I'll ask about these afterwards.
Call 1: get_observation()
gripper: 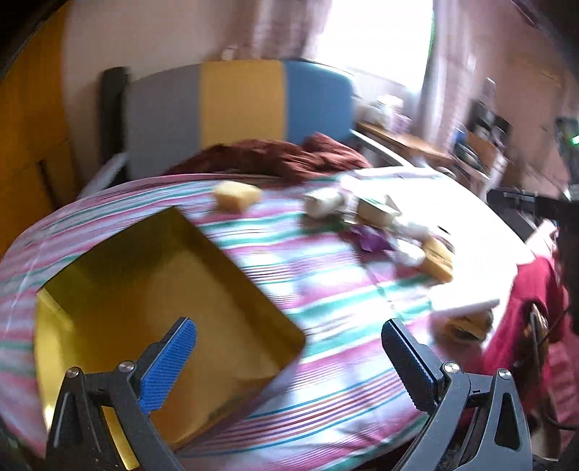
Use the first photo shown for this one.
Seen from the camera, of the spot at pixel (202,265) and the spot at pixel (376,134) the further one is the spot at pixel (376,134).
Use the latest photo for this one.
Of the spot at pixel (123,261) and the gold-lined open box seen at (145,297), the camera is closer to the gold-lined open box seen at (145,297).
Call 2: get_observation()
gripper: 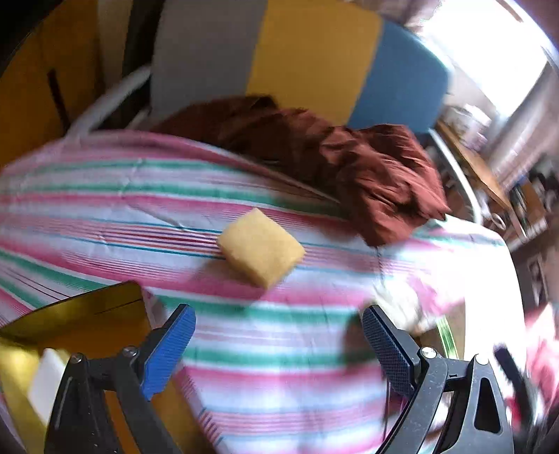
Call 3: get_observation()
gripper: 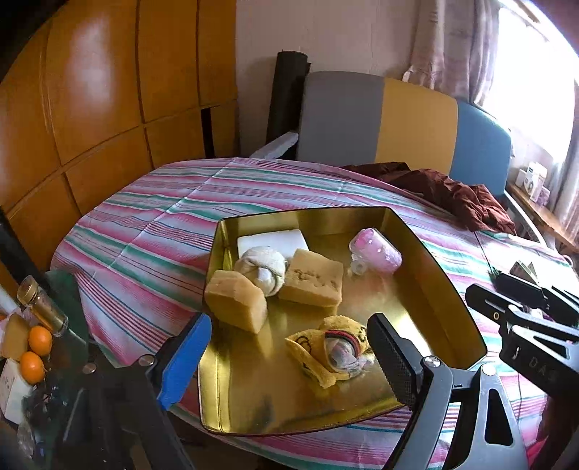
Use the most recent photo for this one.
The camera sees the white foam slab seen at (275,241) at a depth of 0.322 meters.
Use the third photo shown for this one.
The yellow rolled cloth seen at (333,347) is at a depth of 0.165 meters.
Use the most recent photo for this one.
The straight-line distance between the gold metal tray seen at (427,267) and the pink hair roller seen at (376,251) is 0.081 meters.
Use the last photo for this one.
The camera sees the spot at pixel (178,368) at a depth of 0.073 meters.
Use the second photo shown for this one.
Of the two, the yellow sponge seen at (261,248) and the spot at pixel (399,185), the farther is the spot at pixel (399,185).
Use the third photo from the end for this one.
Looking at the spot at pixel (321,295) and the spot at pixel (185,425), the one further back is the spot at pixel (321,295).
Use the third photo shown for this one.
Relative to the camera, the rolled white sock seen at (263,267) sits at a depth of 0.228 meters.
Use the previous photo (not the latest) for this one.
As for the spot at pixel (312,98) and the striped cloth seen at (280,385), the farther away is the spot at pixel (312,98).
